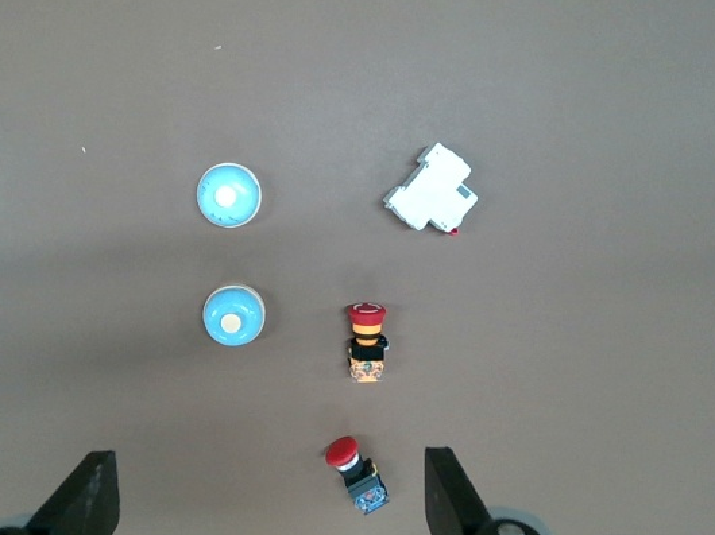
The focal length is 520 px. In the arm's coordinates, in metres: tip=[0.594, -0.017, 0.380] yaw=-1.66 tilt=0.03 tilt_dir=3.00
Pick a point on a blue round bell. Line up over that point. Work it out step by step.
Blue round bell: pixel (228, 189)
Spot straight below the gripper: (292, 271)
Offset right in the image ≈ -0.058 m
Offset up in the image ≈ 0.085 m
Image right, in the arm's axes = (cos(yaw), sin(yaw)) = (cos(-1.66), sin(-1.66)) = (-0.089, -0.996)
Image up, in the arm's axes = (-sin(yaw), cos(yaw)) = (0.996, -0.089)
Move = offset right × image right + offset up × image up = -0.058 × (-0.089, -0.996) + 0.085 × (0.996, -0.089) = (0.090, 0.050) m
Target = tip + move = (0.594, -0.017) + (0.090, 0.050) = (0.684, 0.033) m
Length of the move = √(0.090² + 0.050²) = 0.103 m
Lined up before the move (within 0.02 m)? 0.103 ≥ 0.02, so no
